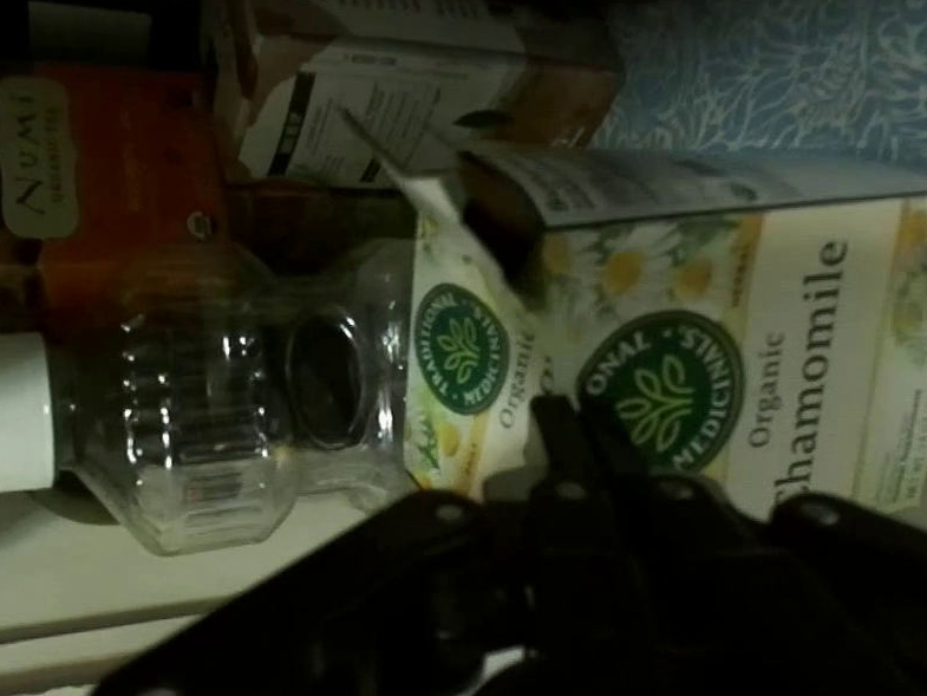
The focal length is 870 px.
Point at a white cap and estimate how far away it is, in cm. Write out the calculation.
Location: (19, 411)
Edges: (13, 335), (23, 490)
Span in pixels = √((23 - 13)² + (490 - 335)²) = 155 px
Real span ≈ 3.9 cm
Distance = focal length × real span / span in pixels = 870 × 3.9 / 155 = 21.9 cm
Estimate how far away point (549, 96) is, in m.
0.301
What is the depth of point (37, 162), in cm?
28.8
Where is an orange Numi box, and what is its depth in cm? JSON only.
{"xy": [0, 187], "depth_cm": 28.1}
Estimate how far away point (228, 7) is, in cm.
28.3
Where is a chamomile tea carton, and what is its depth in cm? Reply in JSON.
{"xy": [829, 345], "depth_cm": 18.4}
